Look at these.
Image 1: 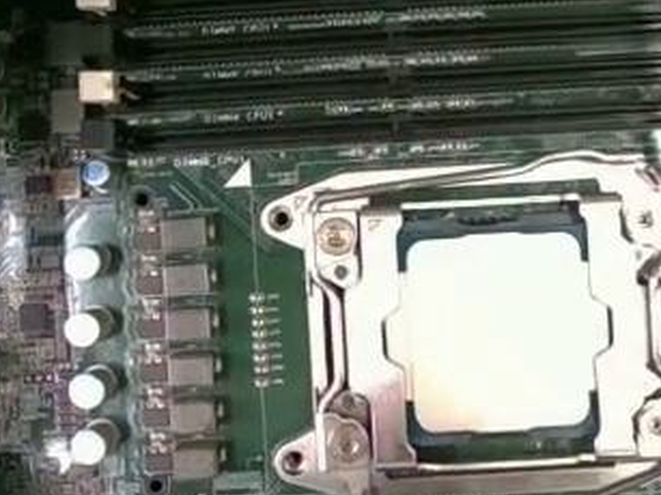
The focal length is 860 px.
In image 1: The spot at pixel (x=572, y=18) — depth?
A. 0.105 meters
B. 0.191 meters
B
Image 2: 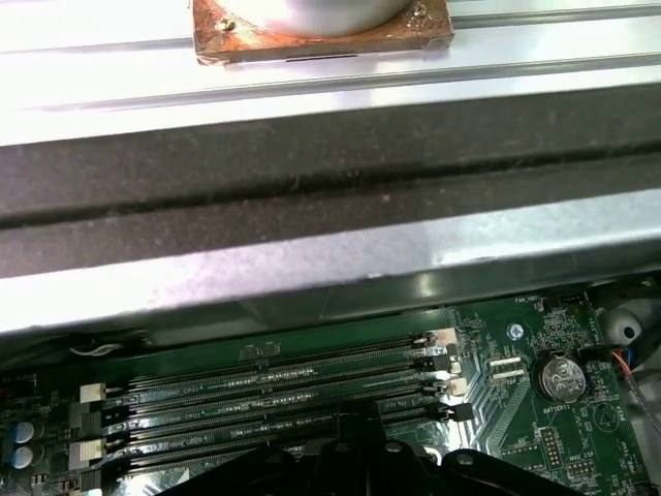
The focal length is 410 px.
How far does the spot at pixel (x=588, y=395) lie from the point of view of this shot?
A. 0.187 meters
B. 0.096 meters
A
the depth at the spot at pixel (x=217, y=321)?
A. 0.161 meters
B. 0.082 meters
A
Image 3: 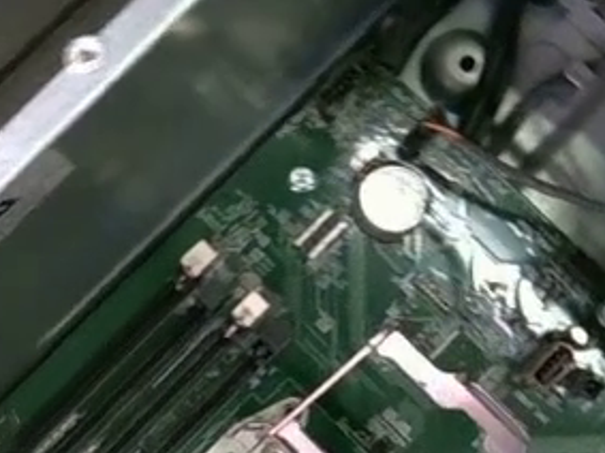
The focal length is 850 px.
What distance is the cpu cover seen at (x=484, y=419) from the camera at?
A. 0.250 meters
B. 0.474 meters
A
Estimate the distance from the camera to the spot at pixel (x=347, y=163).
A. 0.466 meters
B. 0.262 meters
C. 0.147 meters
B
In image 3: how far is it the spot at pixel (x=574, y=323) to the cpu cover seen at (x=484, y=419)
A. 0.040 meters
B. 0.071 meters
A
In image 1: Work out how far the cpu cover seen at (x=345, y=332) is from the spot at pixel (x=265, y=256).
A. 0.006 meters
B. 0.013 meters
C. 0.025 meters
C
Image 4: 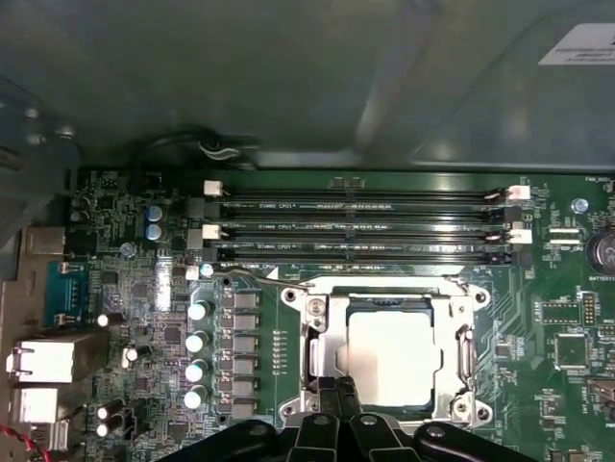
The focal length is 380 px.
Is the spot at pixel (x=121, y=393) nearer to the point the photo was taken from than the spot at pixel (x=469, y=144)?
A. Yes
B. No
B
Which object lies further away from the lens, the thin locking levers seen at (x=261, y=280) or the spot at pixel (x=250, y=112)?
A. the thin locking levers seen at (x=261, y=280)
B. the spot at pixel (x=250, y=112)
A
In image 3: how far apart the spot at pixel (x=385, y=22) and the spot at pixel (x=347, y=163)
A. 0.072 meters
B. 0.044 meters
B
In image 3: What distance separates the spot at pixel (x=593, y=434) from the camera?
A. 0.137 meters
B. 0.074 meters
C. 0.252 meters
C
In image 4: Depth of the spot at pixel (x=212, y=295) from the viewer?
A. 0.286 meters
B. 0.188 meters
B
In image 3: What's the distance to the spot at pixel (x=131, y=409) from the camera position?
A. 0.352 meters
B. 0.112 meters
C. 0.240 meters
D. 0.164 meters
C
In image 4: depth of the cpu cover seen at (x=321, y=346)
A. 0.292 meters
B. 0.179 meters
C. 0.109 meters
B
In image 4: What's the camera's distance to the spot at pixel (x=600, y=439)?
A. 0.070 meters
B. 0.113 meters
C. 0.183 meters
C
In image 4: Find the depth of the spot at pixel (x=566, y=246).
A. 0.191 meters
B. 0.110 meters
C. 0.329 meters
A
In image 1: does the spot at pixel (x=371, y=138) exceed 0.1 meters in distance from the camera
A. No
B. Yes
B
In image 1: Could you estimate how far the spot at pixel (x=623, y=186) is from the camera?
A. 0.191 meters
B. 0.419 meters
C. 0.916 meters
A
